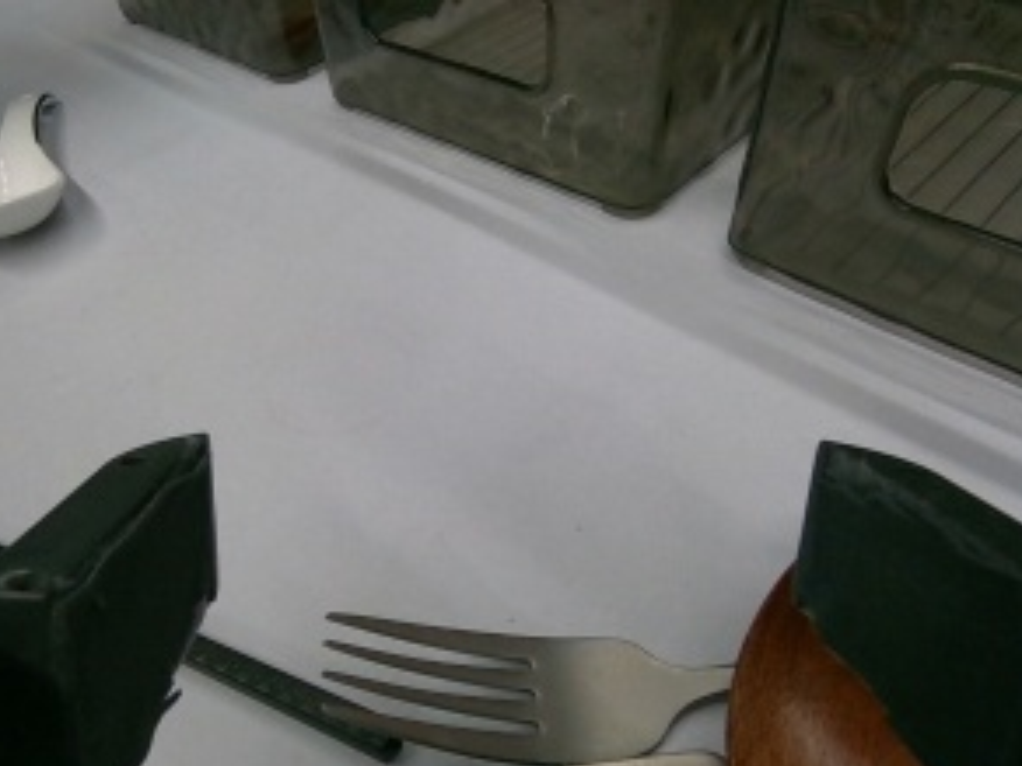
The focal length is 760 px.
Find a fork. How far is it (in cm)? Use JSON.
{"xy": [586, 697], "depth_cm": 13.5}
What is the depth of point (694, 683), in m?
0.14
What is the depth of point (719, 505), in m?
0.16
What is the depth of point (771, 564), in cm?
15.0
